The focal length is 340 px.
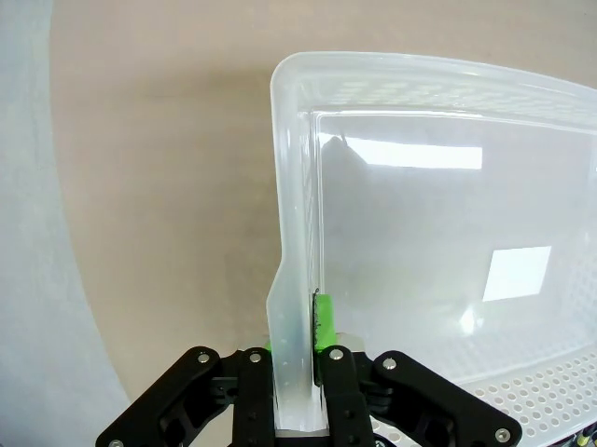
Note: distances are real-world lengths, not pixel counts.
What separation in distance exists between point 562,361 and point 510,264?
4.90 inches

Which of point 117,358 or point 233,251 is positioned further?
point 117,358

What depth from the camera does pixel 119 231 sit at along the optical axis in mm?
177

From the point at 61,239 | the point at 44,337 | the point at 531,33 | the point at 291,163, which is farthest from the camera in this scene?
the point at 44,337

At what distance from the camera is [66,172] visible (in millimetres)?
165

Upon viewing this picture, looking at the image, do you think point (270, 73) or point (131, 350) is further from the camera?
point (131, 350)

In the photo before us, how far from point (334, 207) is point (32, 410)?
0.391 metres

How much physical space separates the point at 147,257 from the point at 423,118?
16.8 centimetres

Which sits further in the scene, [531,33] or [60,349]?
[60,349]

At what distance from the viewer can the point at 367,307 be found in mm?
192

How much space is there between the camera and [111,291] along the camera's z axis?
0.624 feet

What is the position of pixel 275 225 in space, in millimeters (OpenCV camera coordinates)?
(-12, -1, 175)

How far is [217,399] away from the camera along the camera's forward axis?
0.102 meters

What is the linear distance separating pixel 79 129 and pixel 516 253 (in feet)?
0.883

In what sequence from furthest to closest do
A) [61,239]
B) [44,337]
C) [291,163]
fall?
[44,337] > [61,239] > [291,163]

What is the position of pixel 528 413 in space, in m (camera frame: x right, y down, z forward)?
(0.158, 0.127, 0.167)

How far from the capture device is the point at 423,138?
0.159 metres

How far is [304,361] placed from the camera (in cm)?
11.5

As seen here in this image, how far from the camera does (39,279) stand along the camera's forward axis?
0.623 ft

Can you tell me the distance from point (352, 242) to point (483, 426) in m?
0.121

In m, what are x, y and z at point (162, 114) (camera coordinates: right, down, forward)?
(-0.069, -0.058, 0.156)

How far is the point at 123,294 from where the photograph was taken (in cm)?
19.0

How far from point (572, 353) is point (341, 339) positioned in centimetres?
24.3
